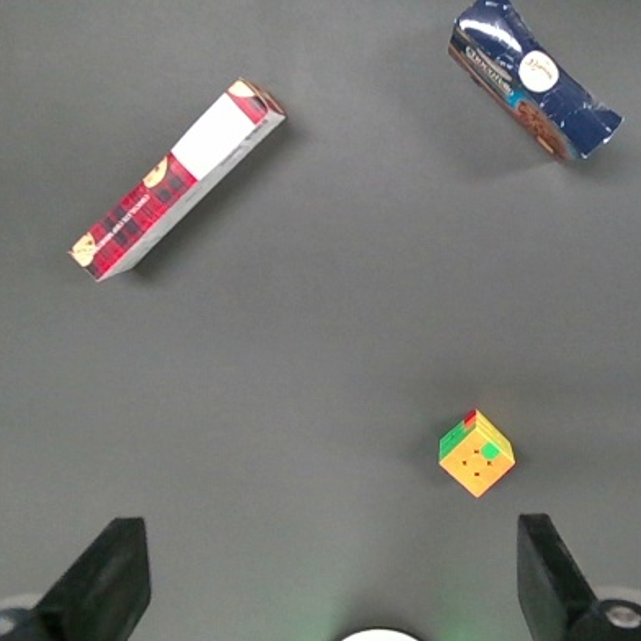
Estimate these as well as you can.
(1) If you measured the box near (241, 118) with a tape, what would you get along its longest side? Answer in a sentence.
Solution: That's around 0.235 m.
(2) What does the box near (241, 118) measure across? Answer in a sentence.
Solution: I'd estimate 0.050 m.
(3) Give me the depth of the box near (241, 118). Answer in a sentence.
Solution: The depth is 0.556 m.
